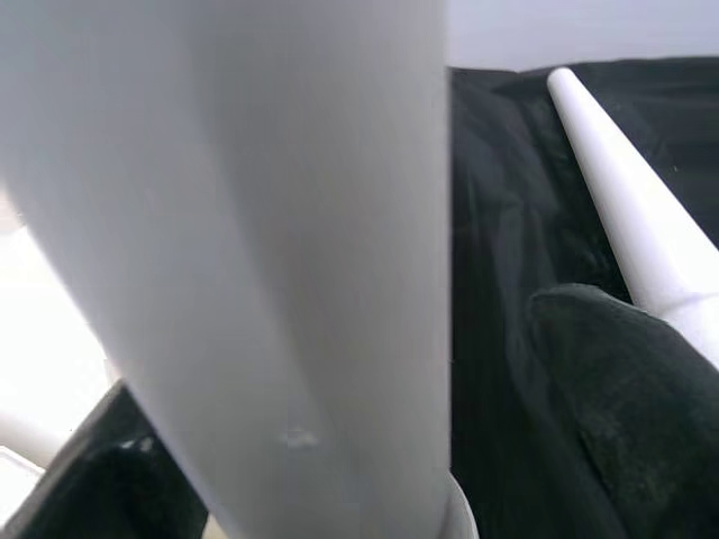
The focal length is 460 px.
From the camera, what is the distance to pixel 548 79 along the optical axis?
1.361ft

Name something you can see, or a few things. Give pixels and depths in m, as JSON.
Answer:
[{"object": "leg", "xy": [281, 225], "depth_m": 0.055}]

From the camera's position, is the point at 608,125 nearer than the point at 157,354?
No

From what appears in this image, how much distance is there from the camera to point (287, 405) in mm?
60

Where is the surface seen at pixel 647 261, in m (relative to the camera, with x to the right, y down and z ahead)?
(0.120, -0.001, 0.189)

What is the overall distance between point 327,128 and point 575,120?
32.1cm

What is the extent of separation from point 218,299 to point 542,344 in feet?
0.218

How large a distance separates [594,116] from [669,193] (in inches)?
4.55

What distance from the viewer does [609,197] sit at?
236mm

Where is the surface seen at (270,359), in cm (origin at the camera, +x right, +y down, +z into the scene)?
(-1.2, 1.3, 5.8)

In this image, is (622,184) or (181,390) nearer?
(181,390)

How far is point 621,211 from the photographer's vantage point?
0.221 meters

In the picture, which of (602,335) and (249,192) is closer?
(249,192)

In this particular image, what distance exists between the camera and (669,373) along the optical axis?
6.2 cm

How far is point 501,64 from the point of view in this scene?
46.7 centimetres

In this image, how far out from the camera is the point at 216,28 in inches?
2.00

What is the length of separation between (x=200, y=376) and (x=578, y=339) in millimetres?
62

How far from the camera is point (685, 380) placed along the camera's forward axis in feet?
0.199
